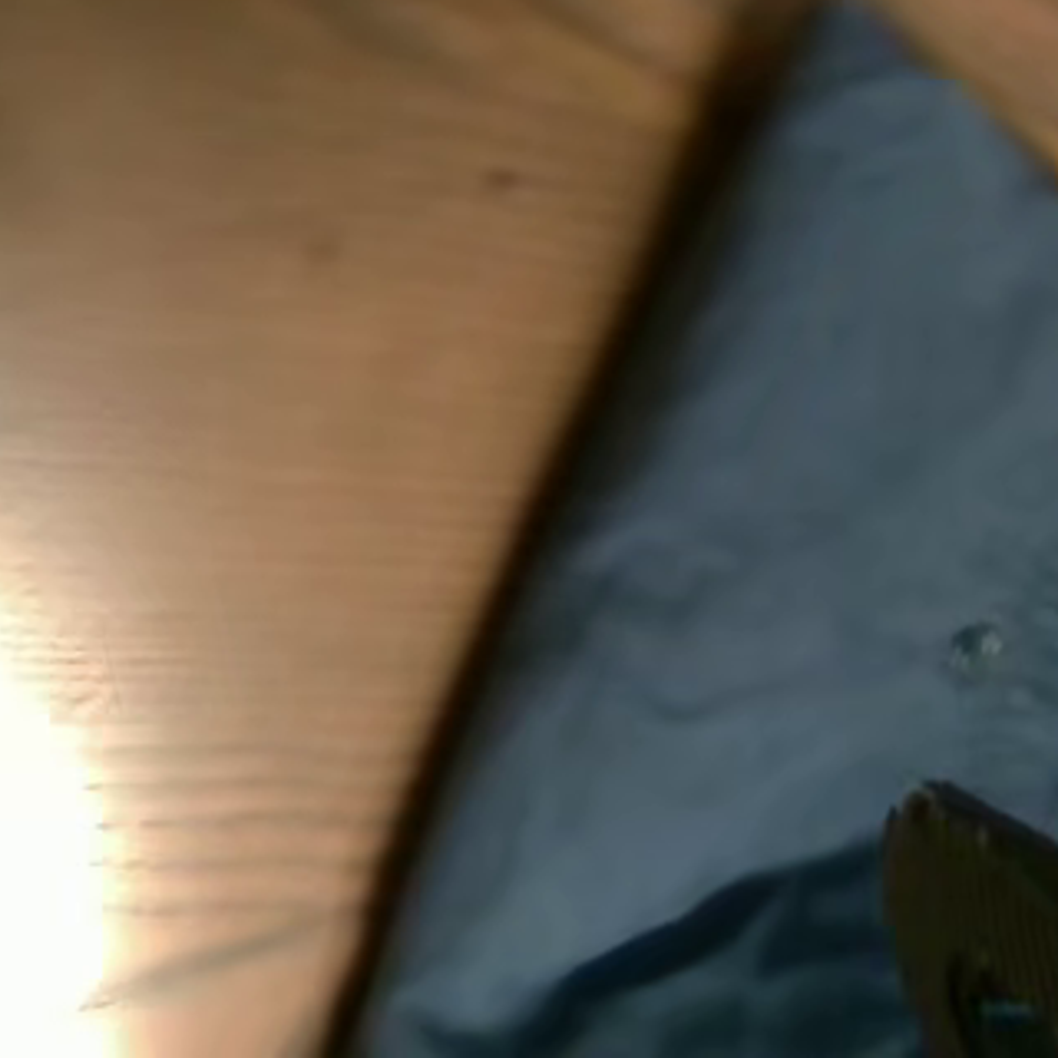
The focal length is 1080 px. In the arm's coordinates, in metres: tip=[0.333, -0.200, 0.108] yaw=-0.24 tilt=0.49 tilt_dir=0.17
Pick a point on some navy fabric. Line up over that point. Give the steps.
Navy fabric: at (943, 550)
Spot straight below the gripper: (137, 489)
Error right in the picture ≈ 0.197 m
Error up in the picture ≈ -0.034 m
Picture right, in the arm's axes = (cos(yaw), sin(yaw)) = (cos(-0.24), sin(-0.24)) = (0.971, -0.238)
Picture up, in the arm's axes = (-sin(yaw), cos(yaw)) = (0.238, 0.971)
Move = error right * picture right + error up * picture up = 0.197 * (0.971, -0.238) + (-0.034) * (0.238, 0.971) = (0.183, -0.080) m
Target = tip + move = (0.333, -0.200) + (0.183, -0.080) = (0.516, -0.280) m
Distance to move = sqrt(0.183^2 + (-0.080)^2) = 0.200 m
Lined up before moving (within 0.02 m)? 0.200 >= 0.02, so no
